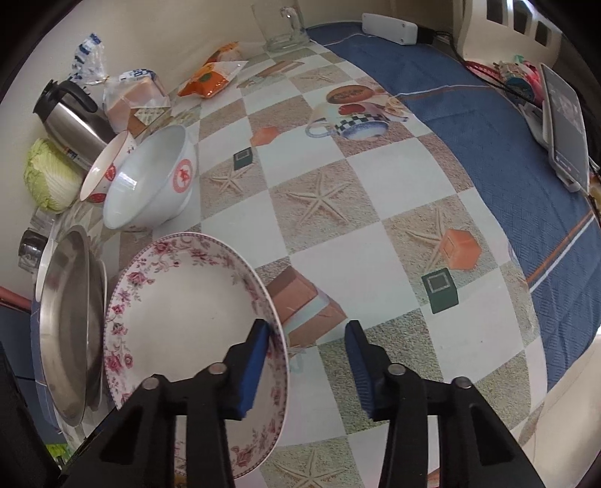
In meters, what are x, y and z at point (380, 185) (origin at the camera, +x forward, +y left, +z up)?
(0.153, -0.055, 0.057)

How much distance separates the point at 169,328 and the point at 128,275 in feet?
0.20

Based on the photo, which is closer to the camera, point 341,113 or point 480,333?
point 480,333

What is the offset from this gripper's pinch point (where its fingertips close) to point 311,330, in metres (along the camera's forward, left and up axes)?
(0.007, -0.003, -0.004)

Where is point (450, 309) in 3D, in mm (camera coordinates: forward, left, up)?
(118, -89, -27)

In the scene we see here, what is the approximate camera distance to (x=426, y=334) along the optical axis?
11.8 centimetres

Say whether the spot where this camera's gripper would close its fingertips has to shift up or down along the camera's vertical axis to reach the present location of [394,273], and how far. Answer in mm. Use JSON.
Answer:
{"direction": "up", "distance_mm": 31}

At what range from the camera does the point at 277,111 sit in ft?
0.69

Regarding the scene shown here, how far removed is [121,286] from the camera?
0.505 feet

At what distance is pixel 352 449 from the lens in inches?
4.16

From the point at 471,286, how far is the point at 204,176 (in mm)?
245

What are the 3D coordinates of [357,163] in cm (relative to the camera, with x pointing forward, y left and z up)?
(16.3, -4.0, 7.8)

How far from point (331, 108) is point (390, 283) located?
0.588ft

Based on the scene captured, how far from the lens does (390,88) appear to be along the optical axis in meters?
0.18

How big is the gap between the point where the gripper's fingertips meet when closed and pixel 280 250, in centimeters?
5.7

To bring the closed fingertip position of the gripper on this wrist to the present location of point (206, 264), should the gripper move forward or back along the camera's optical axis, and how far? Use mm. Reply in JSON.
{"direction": "forward", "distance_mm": 24}

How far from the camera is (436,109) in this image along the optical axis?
164mm

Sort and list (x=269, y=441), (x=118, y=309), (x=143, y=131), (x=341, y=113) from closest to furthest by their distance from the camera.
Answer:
(x=269, y=441), (x=118, y=309), (x=341, y=113), (x=143, y=131)

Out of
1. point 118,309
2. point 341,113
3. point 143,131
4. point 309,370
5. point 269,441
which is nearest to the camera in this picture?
point 269,441

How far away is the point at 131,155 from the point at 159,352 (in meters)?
0.20

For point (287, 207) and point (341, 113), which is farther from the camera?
point (341, 113)

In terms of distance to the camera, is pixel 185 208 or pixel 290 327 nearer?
pixel 290 327

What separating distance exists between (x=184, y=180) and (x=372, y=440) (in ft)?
0.74

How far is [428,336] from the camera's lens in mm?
118

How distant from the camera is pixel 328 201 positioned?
0.16m

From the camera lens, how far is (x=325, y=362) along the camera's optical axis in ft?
0.42

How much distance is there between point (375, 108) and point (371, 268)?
161mm
